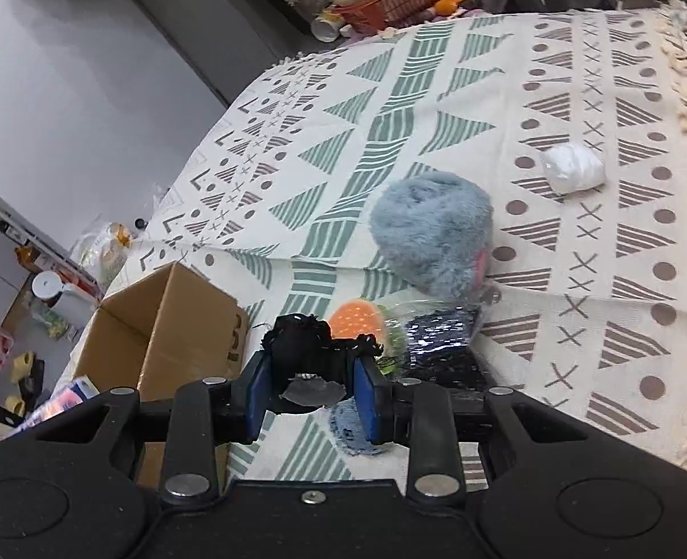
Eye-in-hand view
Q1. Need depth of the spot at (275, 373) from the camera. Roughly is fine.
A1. ~14 centimeters

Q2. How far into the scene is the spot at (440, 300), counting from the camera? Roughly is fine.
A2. ~26 centimeters

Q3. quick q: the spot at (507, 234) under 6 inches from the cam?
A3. No

